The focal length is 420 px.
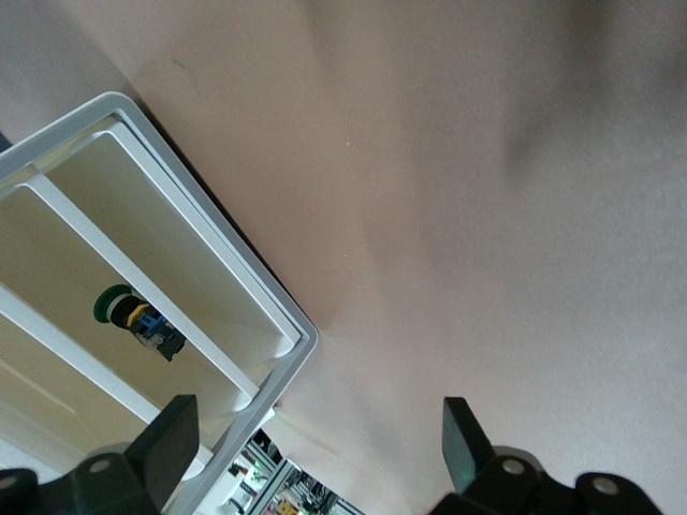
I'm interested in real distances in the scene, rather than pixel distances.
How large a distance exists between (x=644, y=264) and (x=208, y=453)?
1.126ft

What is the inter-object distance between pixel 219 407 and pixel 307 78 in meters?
0.318

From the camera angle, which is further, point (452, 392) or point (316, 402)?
point (316, 402)

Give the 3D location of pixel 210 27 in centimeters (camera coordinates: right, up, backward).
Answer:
(-7.2, 12.5, -21.9)

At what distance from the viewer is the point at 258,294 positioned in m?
0.389

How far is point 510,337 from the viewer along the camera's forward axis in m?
0.256

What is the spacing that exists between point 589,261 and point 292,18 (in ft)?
0.567

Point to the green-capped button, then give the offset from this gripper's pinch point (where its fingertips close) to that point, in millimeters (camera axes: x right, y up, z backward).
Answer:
(135, 317), offset (-166, 16, -181)

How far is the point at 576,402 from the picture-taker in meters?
0.263

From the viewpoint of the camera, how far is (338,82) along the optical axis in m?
0.197

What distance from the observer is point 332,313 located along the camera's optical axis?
1.255 ft

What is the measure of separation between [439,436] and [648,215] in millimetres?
352

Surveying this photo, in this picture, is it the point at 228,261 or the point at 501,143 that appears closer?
the point at 501,143

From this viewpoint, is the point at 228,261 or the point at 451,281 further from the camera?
the point at 228,261

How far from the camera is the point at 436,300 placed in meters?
0.275

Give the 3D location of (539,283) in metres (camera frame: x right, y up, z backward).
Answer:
(0.099, -0.011, -0.213)

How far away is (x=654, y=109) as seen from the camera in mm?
133

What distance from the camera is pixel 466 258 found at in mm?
230
